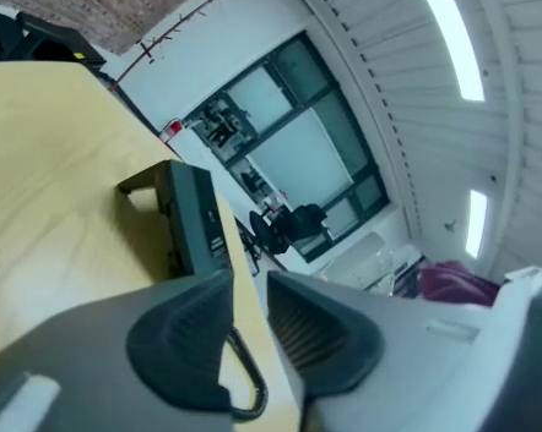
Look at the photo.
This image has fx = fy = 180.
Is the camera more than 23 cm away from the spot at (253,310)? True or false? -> True.
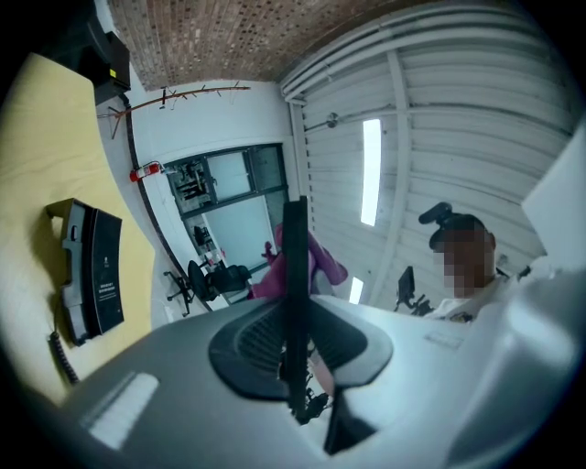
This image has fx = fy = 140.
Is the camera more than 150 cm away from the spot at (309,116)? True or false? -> True.
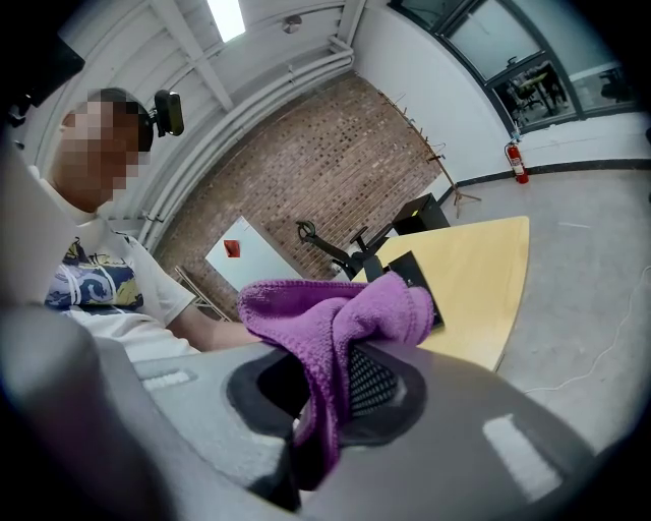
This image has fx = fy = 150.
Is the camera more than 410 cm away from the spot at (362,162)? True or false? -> False.
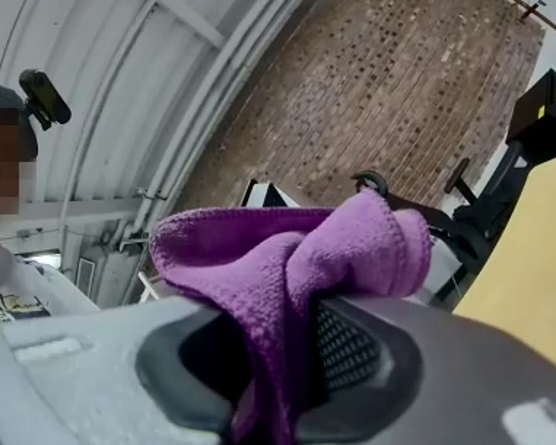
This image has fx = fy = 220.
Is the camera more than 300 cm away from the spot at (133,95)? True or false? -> False.
